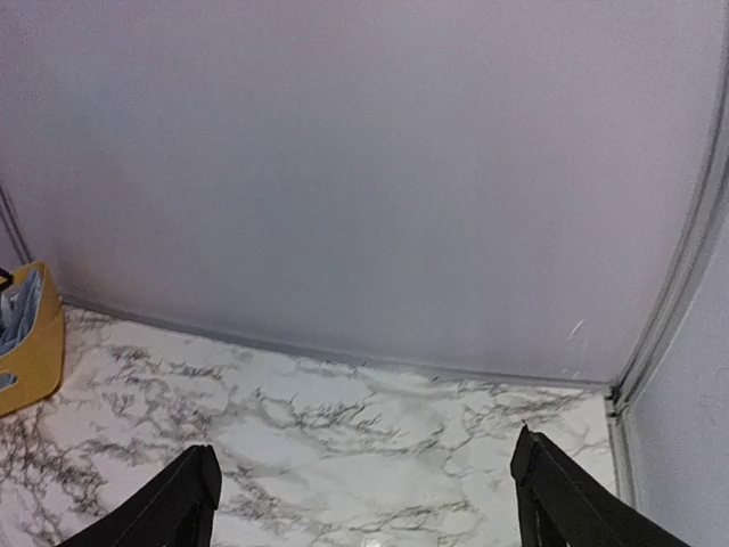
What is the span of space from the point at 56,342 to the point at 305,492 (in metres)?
0.493

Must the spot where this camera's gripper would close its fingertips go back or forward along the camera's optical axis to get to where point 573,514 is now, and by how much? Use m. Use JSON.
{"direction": "back", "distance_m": 0.030}

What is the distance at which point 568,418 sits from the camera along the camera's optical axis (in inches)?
16.51

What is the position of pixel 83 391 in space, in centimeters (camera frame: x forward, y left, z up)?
(49.8, 42.8, -19.1)

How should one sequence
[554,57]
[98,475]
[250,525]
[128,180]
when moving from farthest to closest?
[128,180] > [98,475] > [250,525] > [554,57]

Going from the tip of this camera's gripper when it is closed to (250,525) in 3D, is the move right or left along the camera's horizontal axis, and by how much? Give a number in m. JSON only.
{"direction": "left", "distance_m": 0.111}

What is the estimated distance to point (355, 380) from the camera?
1.675 ft

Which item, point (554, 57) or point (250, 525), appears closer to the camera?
point (554, 57)

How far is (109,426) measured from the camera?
446 mm

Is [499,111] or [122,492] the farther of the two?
[122,492]

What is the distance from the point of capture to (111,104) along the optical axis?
43.5 centimetres

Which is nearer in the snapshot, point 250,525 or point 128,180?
point 250,525

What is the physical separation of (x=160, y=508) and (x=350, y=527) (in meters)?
0.349

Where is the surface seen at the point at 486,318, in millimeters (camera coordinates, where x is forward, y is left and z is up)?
(463, -162, -59)

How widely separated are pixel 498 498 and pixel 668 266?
12.79 inches

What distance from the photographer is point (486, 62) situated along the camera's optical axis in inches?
12.22

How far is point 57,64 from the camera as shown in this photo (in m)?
0.417

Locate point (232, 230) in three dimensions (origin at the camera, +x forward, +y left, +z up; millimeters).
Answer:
(495, 160, 52)

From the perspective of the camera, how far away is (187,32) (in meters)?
0.359

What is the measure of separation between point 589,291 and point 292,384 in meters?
0.396

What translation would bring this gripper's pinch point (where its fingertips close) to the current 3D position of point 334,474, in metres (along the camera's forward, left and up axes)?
(0.301, 0.024, -0.174)

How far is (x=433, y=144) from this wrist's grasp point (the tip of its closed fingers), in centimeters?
33.5

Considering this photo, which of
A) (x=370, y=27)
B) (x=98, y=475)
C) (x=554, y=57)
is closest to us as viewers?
(x=554, y=57)

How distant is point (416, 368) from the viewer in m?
0.520

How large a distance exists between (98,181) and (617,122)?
27.18 inches

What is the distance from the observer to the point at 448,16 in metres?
0.296

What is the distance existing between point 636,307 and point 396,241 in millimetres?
311
